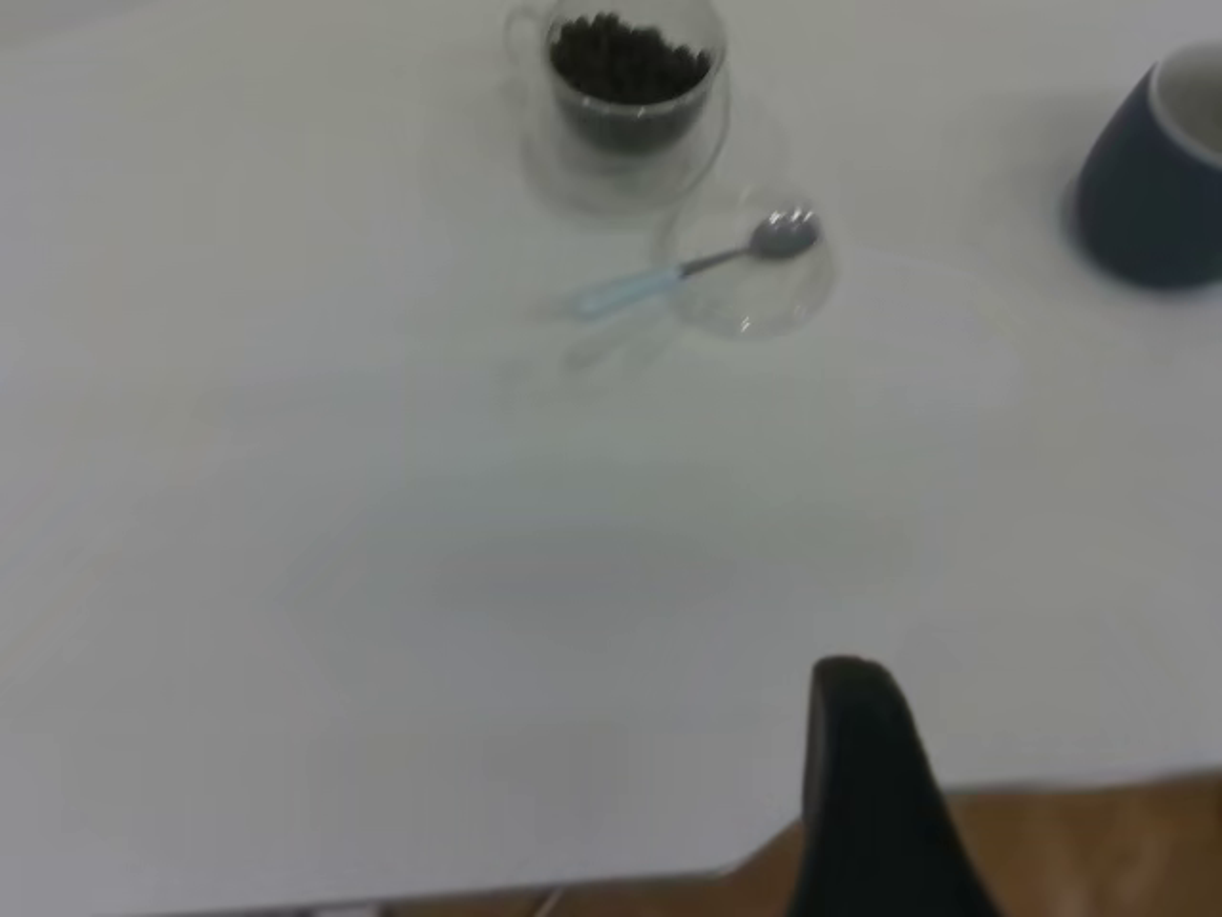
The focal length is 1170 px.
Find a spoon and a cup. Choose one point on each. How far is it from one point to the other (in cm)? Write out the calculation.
Spoon: pixel (787, 234), depth ≈ 59.0 cm
Cup: pixel (1148, 201), depth ≈ 52.9 cm
Gap across the image ≈ 15.2 cm
Depth gap = 59.0 − 52.9 = 6.1 cm
Distance = √(gap across the image² + depth gap²) = √(15.2² + 6.1²) = 16.4 cm
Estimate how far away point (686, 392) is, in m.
0.556
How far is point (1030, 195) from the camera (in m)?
0.614
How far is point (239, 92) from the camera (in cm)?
63.0
